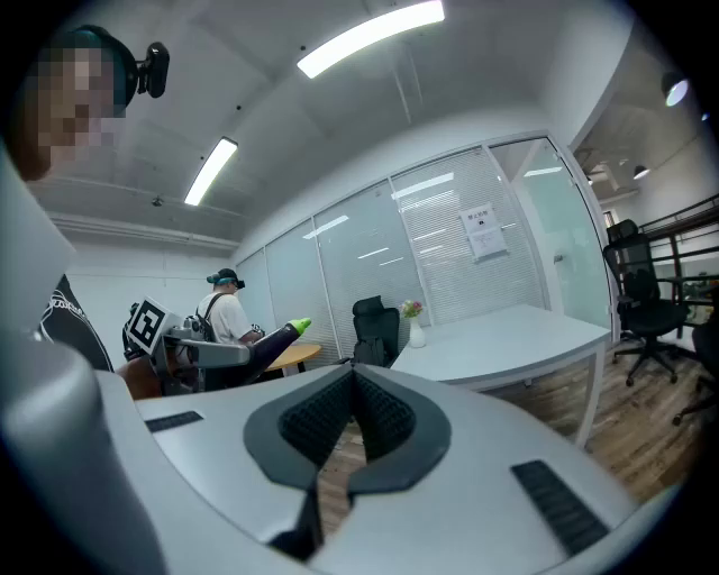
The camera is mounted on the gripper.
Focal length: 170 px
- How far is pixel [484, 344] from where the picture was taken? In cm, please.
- 74.3 cm
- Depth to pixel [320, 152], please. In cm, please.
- 218.2 cm
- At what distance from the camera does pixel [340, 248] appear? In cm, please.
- 199.2 cm
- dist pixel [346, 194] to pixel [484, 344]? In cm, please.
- 201.4 cm
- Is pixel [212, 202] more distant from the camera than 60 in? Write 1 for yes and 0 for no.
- 1
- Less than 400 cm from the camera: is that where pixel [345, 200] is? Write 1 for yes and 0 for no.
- 1
